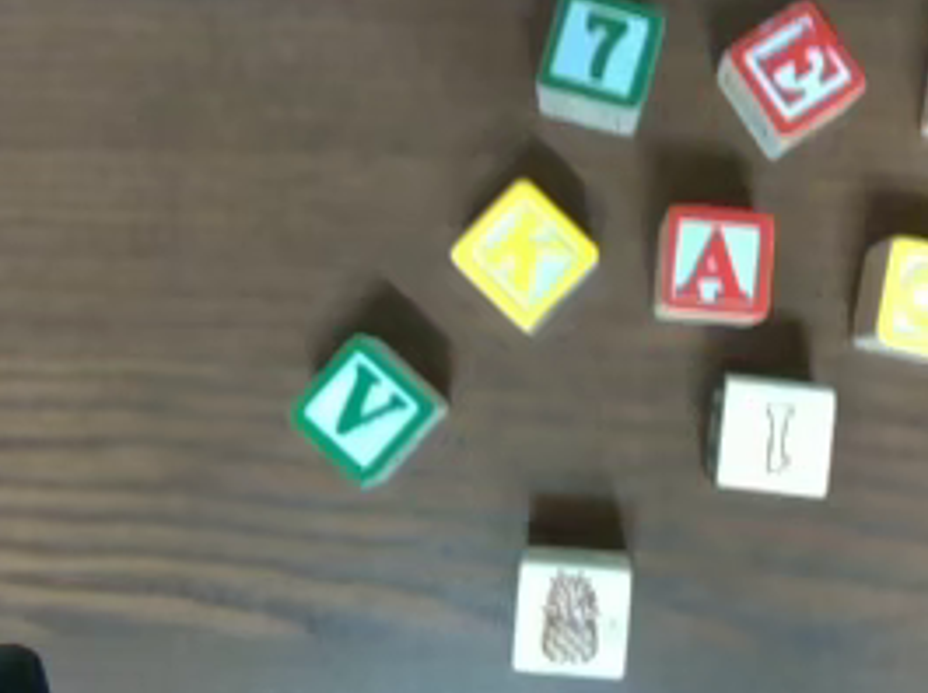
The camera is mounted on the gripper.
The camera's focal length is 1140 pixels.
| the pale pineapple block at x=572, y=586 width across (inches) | 1.2 |
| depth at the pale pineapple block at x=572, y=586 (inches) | 12.0 |
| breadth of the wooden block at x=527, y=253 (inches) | 1.2 |
